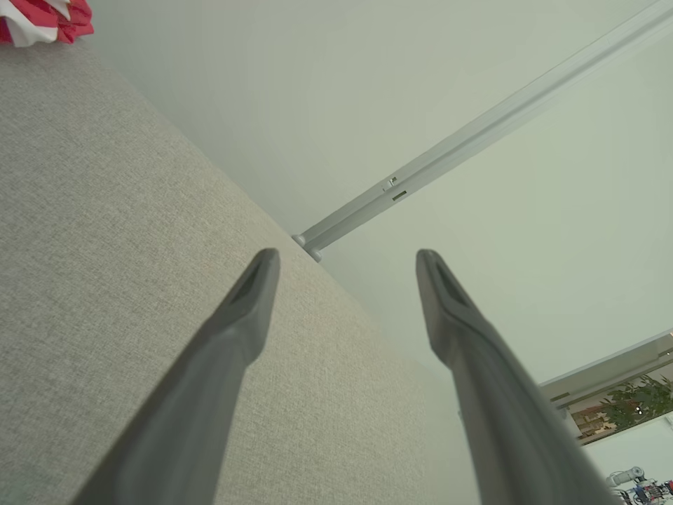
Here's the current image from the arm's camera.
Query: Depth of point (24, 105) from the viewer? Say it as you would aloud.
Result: Twenty-three centimetres.
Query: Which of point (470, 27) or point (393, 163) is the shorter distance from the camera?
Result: Point (470, 27).
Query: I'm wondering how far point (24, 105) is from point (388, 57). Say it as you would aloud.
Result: Fifty-five centimetres.
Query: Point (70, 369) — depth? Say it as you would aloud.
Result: Seventeen centimetres.
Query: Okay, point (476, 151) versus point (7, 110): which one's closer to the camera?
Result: Point (7, 110).
